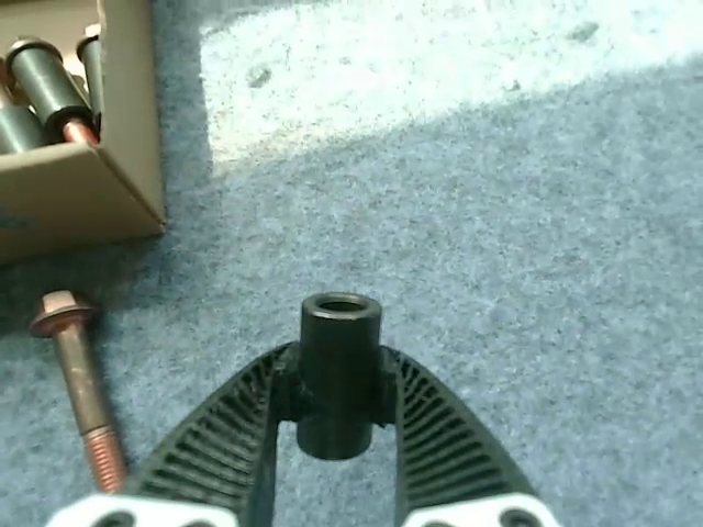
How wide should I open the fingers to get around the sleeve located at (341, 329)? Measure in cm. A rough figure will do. Approx. 2cm.
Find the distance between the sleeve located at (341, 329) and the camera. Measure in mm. Approx. 105mm.
